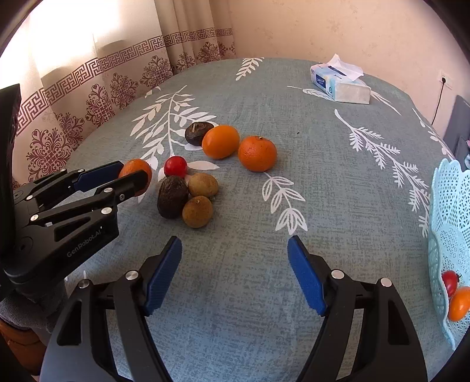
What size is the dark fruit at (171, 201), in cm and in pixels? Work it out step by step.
Physical size ≈ 3.9 cm
Edge pixels: (169, 218), (176, 175)
Size in the image = sqrt((176 - 169)^2 + (218 - 175)^2) = 44 px
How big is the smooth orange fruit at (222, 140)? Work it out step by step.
Physical size ≈ 4.4 cm
Edge pixels: (203, 150), (238, 133)
Size in the image = sqrt((238 - 203)^2 + (150 - 133)^2) = 39 px
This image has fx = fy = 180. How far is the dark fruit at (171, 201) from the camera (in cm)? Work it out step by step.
Depth = focal length * physical size / size in the image = 180 * 3.9 / 44 = 16.0 cm
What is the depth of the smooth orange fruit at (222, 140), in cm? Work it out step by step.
Depth = focal length * physical size / size in the image = 180 * 4.4 / 39 = 20.3 cm
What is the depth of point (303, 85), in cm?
32.5
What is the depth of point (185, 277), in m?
0.12
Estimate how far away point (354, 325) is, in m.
0.08
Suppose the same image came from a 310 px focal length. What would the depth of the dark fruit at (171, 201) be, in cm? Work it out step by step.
Depth = focal length * physical size / size in the image = 310 * 3.9 / 44 = 27.5 cm
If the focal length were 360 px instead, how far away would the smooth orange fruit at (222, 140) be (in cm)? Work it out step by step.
Depth = focal length * physical size / size in the image = 360 * 4.4 / 39 = 40.6 cm
